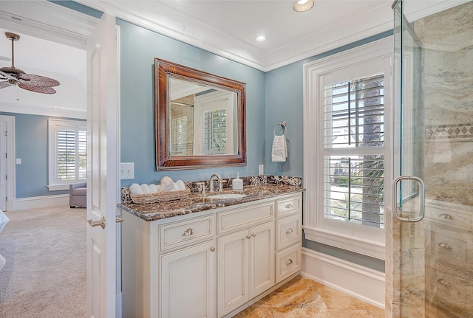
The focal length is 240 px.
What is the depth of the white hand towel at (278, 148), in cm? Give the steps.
Edge pixels: (279, 135), (279, 162)
Actual span: about 30.1 cm
Span in pixels = 162 - 135 = 27 px
Distance = focal length * actual span / span in pixels = 240 * 30.1 / 27 = 267.6 cm
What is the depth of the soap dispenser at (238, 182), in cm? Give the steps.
Edge pixels: (237, 172), (237, 190)
Actual span: about 18.4 cm
Span in pixels = 190 - 172 = 18 px
Distance = focal length * actual span / span in pixels = 240 * 18.4 / 18 = 245.3 cm
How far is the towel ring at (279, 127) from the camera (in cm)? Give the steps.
Edge pixels: (280, 122), (280, 134)
Actual span: about 14.6 cm
Span in pixels = 134 - 122 = 12 px
Distance = focal length * actual span / span in pixels = 240 * 14.6 / 12 = 292.0 cm
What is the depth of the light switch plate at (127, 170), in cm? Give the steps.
Edge pixels: (127, 162), (127, 179)
Actual span: about 13.3 cm
Span in pixels = 179 - 162 = 17 px
Distance = focal length * actual span / span in pixels = 240 * 13.3 / 17 = 187.8 cm
